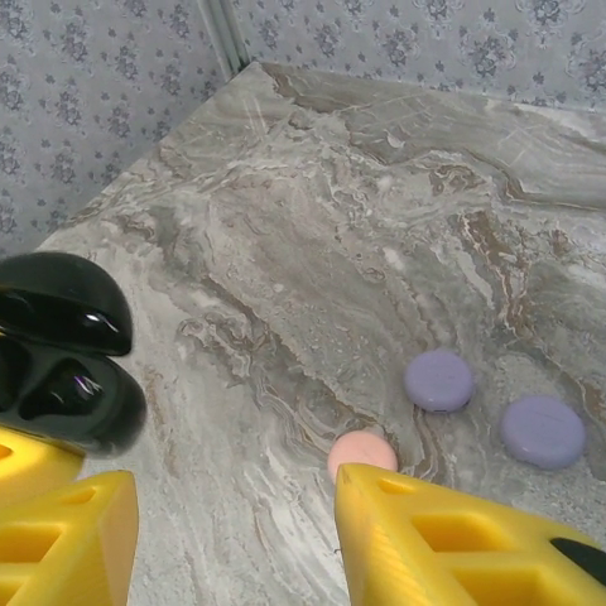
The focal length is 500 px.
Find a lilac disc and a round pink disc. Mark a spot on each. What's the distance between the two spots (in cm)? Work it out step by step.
Lilac disc: at (540, 429), depth ≈ 32.5 cm
Round pink disc: at (356, 447), depth ≈ 35.7 cm
Difference across the image ≈ 11.7 cm
Depth difference = 35.7 − 32.5 = 3.2 cm
Straight-line distance = √(difference across the image² + depth difference²) = √(11.7² + 3.2²) = 12.1 cm
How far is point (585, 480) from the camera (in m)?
0.32
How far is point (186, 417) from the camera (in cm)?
44.4
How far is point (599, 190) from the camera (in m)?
0.44
